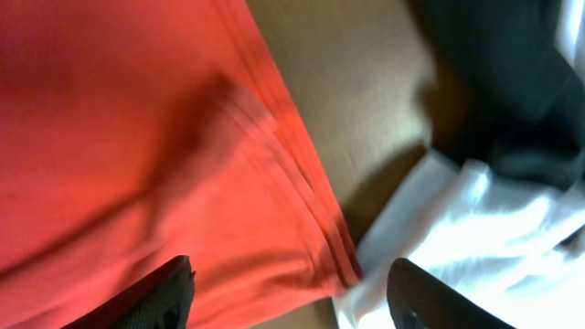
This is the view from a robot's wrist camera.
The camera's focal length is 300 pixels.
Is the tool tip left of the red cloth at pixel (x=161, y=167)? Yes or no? No.
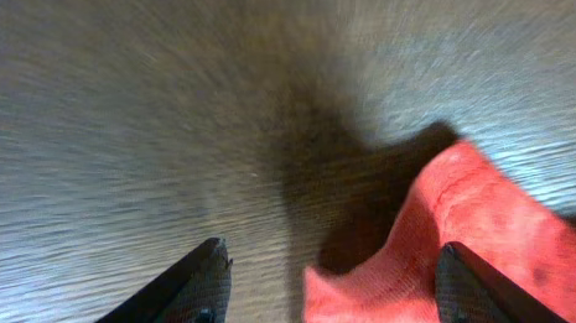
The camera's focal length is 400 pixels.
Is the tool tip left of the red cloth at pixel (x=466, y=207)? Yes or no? Yes.
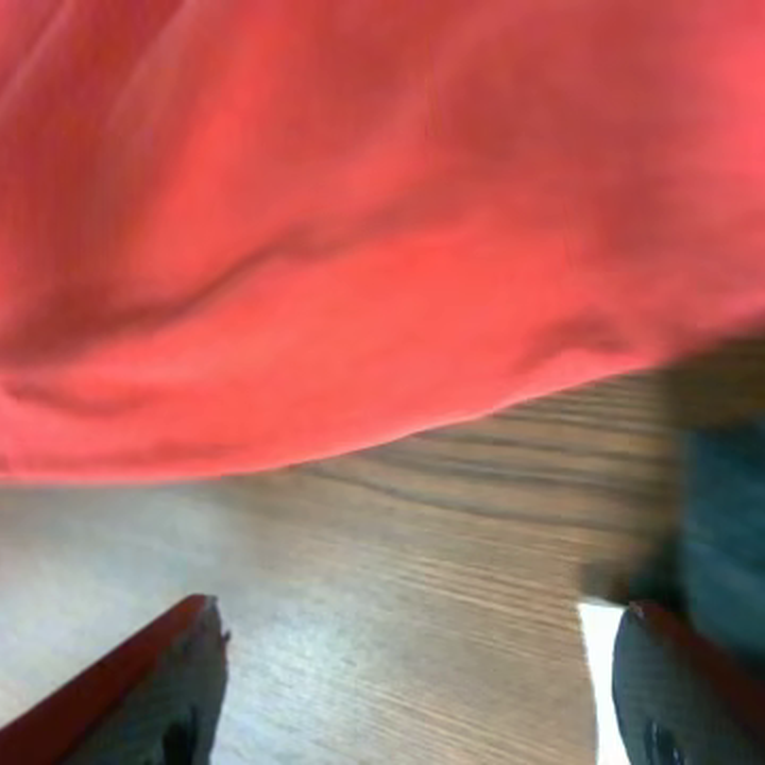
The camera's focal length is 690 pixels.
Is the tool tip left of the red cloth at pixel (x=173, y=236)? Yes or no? No.
